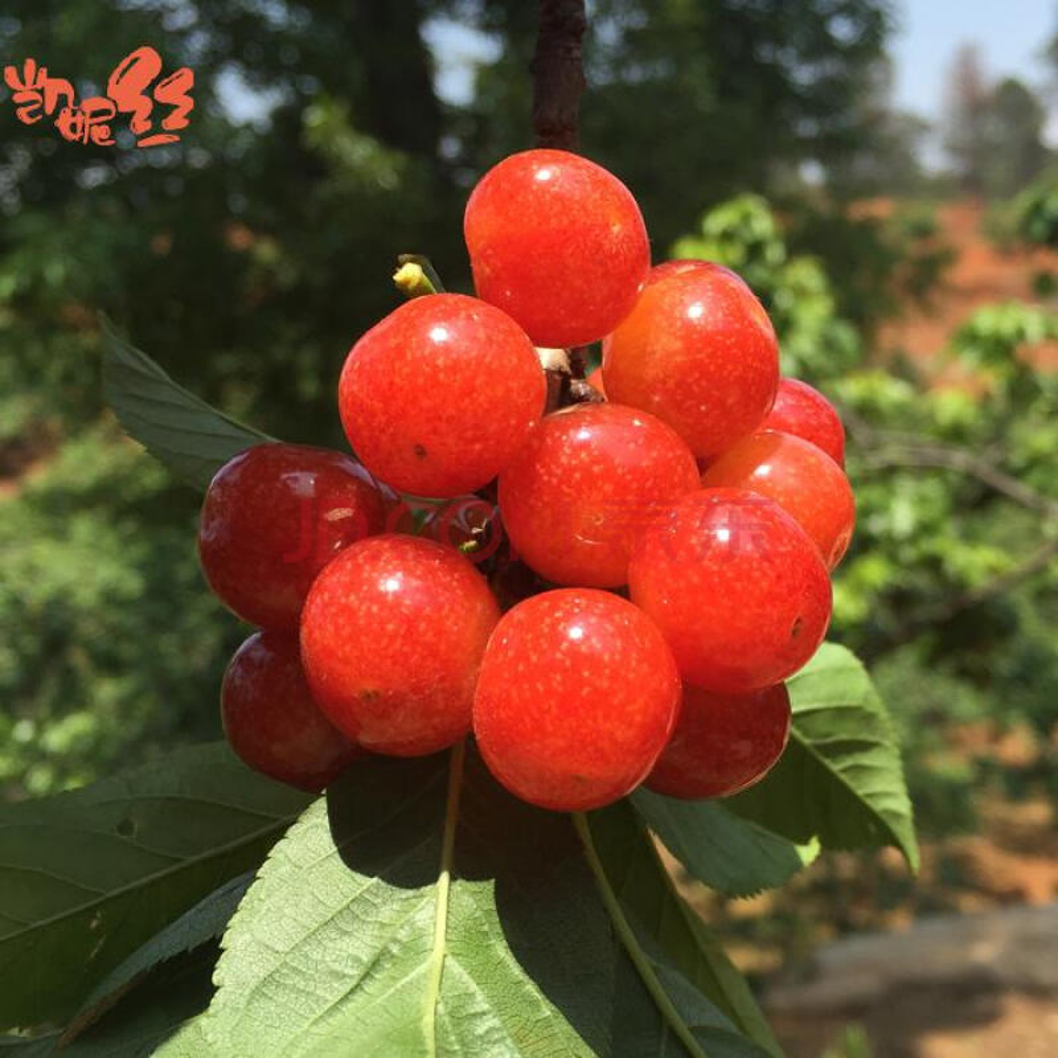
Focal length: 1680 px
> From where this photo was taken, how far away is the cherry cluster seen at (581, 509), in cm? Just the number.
16.3
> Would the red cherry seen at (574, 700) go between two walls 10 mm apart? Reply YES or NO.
NO
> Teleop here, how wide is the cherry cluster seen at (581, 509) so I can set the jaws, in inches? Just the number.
2.6
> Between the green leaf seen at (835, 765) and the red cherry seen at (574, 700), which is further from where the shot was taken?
green leaf
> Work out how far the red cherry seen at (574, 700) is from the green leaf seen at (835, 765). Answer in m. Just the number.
0.077
